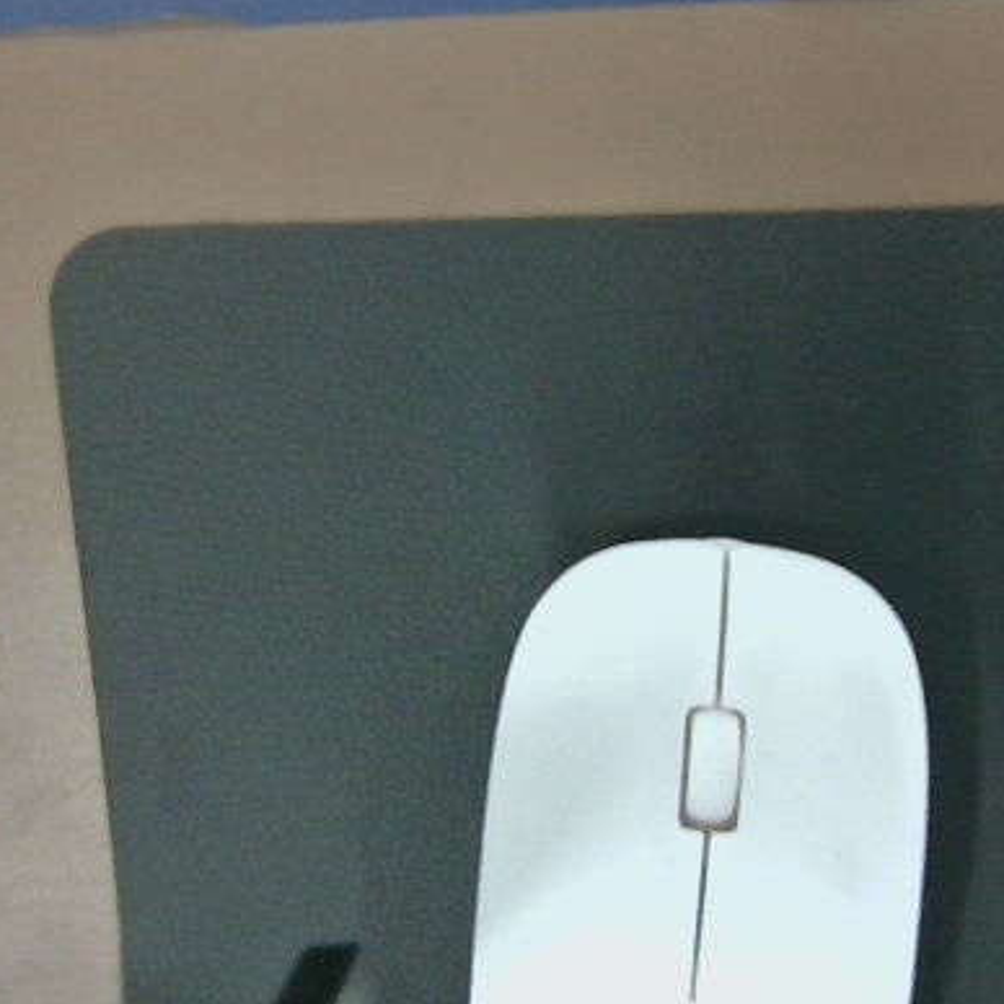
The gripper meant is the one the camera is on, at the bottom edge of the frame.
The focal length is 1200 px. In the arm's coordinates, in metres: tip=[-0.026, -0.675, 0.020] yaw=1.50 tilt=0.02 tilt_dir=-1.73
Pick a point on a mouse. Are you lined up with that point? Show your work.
Mouse: at (705, 842)
Where the gripper would land: (727, 963)
Offset right in the picture ≈ -0.003 m
Offset up in the picture ≈ 0.017 m
Picture right, in the arm's axes = (cos(yaw), sin(yaw)) = (cos(1.50), sin(1.50)) = (0.071, 0.997)
Picture up, in the arm's axes = (-sin(yaw), cos(yaw)) = (-0.997, 0.071)
Move = offset right × picture right + offset up × picture up = -0.003 × (0.071, 0.997) + 0.017 × (-0.997, 0.071) = (-0.017, -0.002) m
New position = tip + move = (-0.026, -0.675) + (-0.017, -0.002) = (-0.043, -0.677) m
Distance to move = √((-0.017)² + (-0.002)²) = 0.017 m
Lined up (within 0.02 m)? 0.017 < 0.02, so yes
